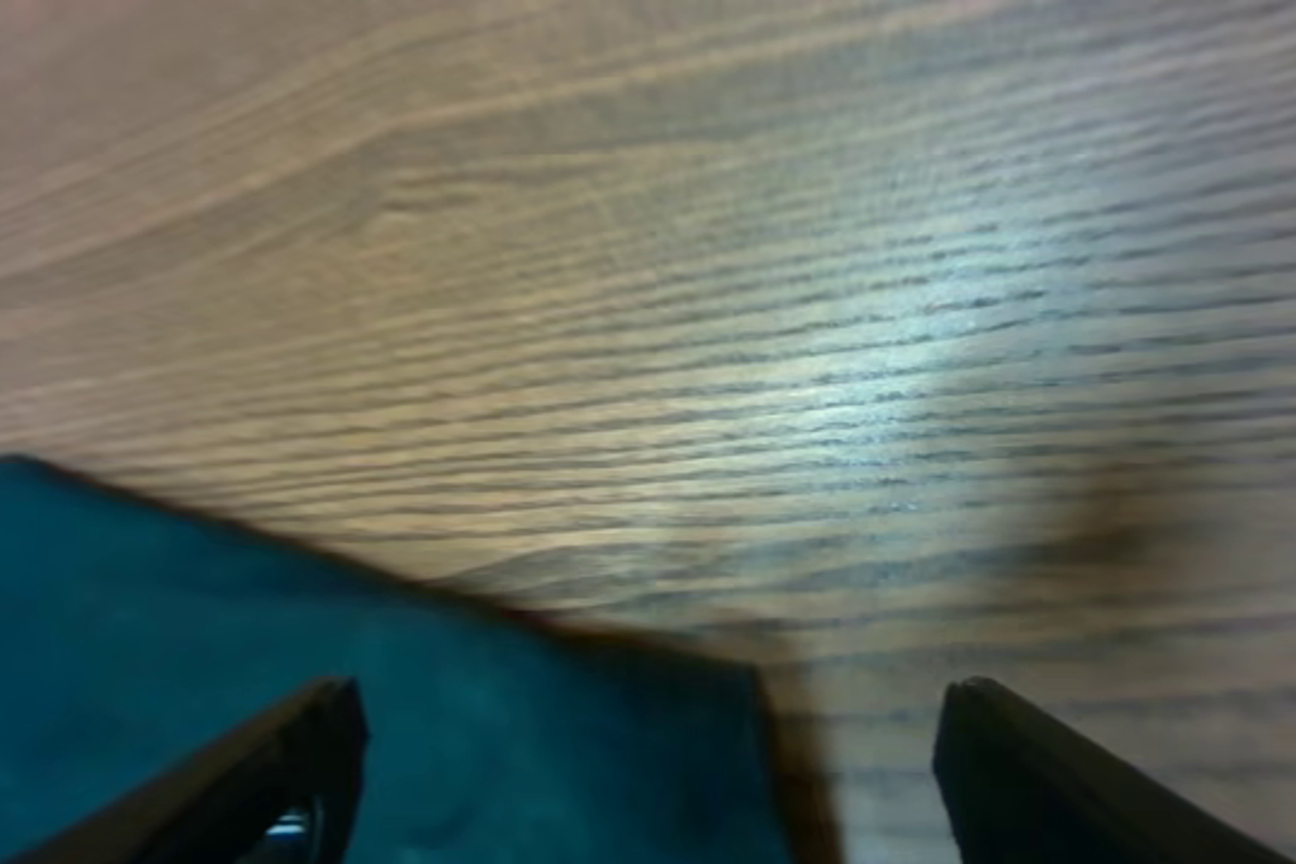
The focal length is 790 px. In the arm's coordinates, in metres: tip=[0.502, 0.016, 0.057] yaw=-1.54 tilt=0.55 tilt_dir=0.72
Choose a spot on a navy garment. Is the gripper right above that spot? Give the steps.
Navy garment: at (107, 623)
Going straight down, the gripper lands at: (767, 607)
Gap right in the picture: about -0.199 m
Gap up in the picture: about -0.025 m
Picture right, in the arm's axes = (cos(yaw), sin(yaw)) = (cos(-1.54), sin(-1.54)) = (0.031, -1.000)
Picture up, in the arm's axes = (-sin(yaw), cos(yaw)) = (1.000, 0.031)
Move = gap right * picture right + gap up * picture up = -0.199 * (0.031, -1.000) + (-0.025) * (1.000, 0.031) = (-0.031, 0.198) m
New position = tip + move = (0.502, 0.016) + (-0.031, 0.198) = (0.471, 0.214) m
Length of the move = sqrt((-0.031)^2 + 0.198^2) = 0.200 m
Lined up (within 0.02 m)? 0.200 >= 0.02, so no
